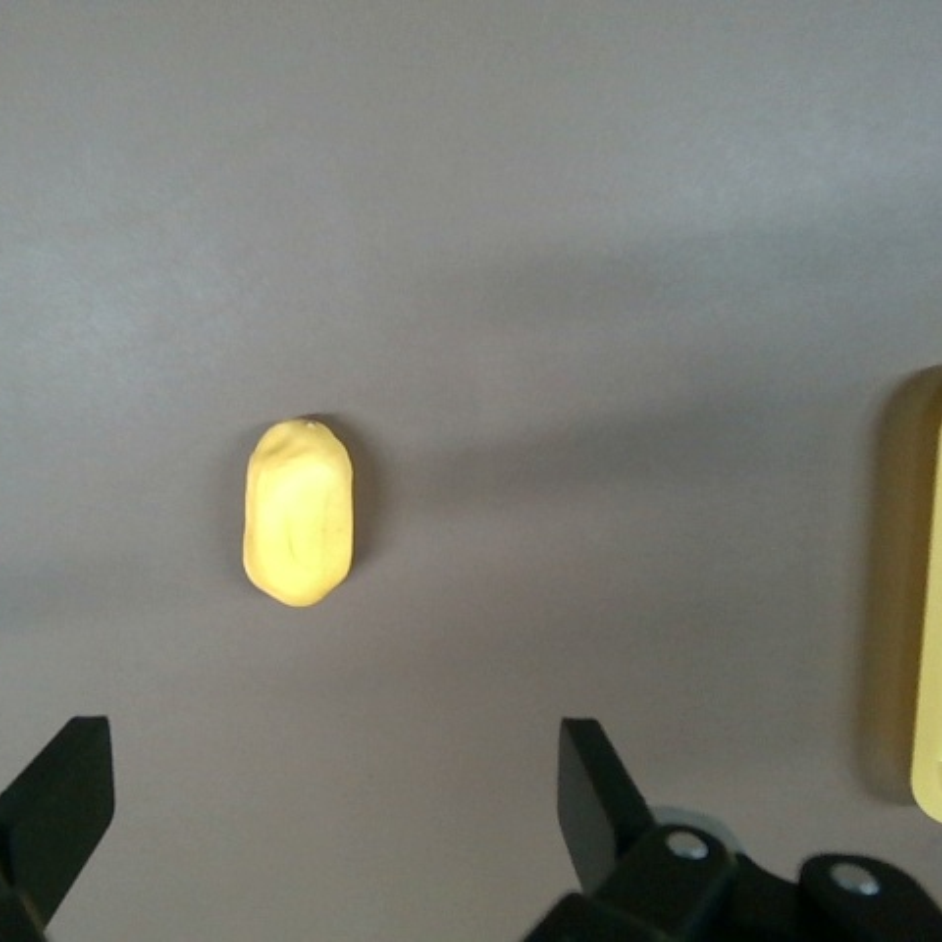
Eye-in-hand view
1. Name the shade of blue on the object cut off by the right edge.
The object cut off by the right edge isn't blue; it is yellow.
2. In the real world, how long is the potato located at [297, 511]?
The maximum extent of the potato located at [297, 511] is roughly 90 mm.
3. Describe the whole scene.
A small, lumpy, yellowish oval object lies on a plain gray surface, left of center. Part of a yellow object with a rounded corner shows at the right edge, casting a brownish shadow. Black gripper fingers reach in from the bottom corners, with round metal fasteners visible on the right one.
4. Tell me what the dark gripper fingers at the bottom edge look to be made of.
Black plastic or coated metal
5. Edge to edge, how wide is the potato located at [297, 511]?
Width-wise, the potato located at [297, 511] comes in at 52 mm.
